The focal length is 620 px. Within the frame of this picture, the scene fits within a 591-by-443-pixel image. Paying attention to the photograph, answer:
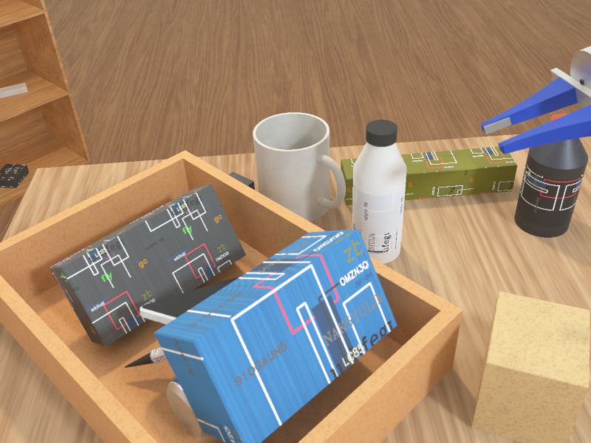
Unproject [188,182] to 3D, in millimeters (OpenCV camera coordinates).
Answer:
(-128, -46, 741)

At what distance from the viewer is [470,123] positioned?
6.952 ft

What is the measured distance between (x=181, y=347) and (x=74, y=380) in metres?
0.108

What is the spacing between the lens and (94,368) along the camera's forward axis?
1.892 feet

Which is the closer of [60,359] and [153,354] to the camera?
[60,359]

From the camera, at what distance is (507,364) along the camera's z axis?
459 mm

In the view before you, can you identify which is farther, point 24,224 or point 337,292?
point 24,224

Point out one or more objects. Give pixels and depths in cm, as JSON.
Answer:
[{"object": "box", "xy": [533, 370], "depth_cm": 45.4}, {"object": "bottle", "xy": [550, 187], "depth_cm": 65.7}]

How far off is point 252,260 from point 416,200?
0.220 metres

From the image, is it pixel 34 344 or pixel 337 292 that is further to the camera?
pixel 34 344

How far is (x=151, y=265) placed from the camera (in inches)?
23.56

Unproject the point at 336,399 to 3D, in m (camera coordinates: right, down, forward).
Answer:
(0.035, 0.153, 0.539)

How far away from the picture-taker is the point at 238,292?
1.549 feet

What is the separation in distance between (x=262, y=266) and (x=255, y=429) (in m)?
0.133

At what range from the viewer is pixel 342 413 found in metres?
0.444

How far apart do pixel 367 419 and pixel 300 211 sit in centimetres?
30.7

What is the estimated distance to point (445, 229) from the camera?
716 mm

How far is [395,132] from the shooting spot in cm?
59.5
